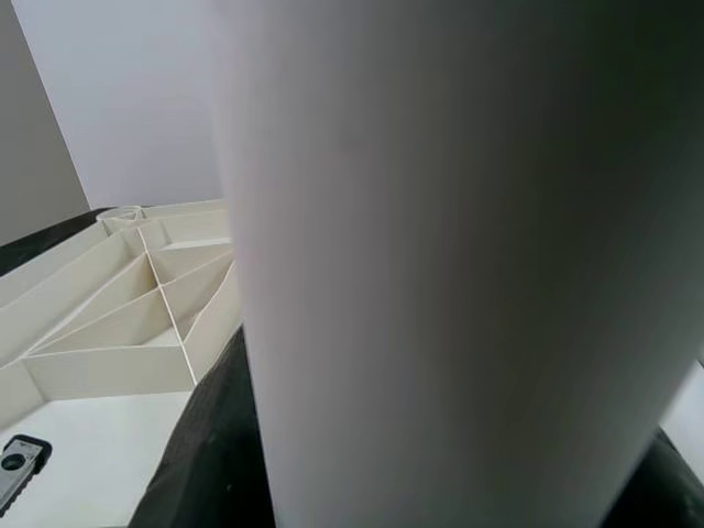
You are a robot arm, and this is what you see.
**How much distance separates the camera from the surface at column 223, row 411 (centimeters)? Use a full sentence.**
Looking through the camera, the surface at column 223, row 411 is about 6.2 centimeters away.

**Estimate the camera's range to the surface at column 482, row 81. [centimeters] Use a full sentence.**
In camera coordinates, the surface at column 482, row 81 has a depth of 3.9 centimeters.

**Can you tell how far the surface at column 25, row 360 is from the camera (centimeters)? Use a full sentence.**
The distance from the camera to the surface at column 25, row 360 is 25.9 centimeters.

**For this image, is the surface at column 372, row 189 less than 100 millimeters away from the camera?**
yep

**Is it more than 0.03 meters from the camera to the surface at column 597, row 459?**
yep

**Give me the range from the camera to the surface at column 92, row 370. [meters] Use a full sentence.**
The surface at column 92, row 370 sits 0.259 meters from the camera.

